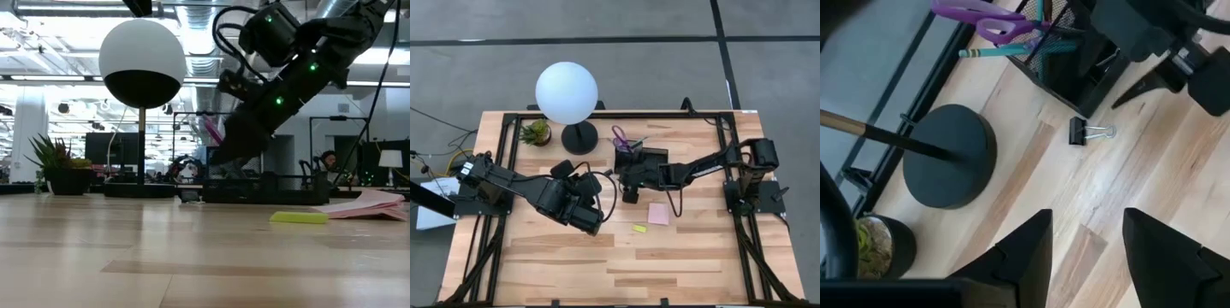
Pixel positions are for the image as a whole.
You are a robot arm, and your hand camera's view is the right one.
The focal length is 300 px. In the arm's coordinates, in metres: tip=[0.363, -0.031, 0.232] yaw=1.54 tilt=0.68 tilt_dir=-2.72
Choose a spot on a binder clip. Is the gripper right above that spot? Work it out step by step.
Binder clip: pixel (1090, 132)
Going straight down, the gripper lands at: (1145, 240)
Gap right in the image ≈ -0.058 m
Gap up in the image ≈ 0.131 m
Image right, in the arm's axes = (cos(yaw), sin(yaw)) = (cos(1.54), sin(1.54)) = (0.031, 1.000)
Image up, in the arm's axes = (-sin(yaw), cos(yaw)) = (-1.000, 0.031)
Move = gap right · image right + gap up · image up = -0.058 · (0.031, 1.000) + 0.131 · (-1.000, 0.031) = (-0.133, -0.054) m
New position = tip + move = (0.363, -0.031) + (-0.133, -0.054) = (0.230, -0.085) m
Length of the move = √((-0.133)² + (-0.054)²) = 0.144 m
Lined up (within 0.02 m)? 0.144 ≥ 0.02, so no
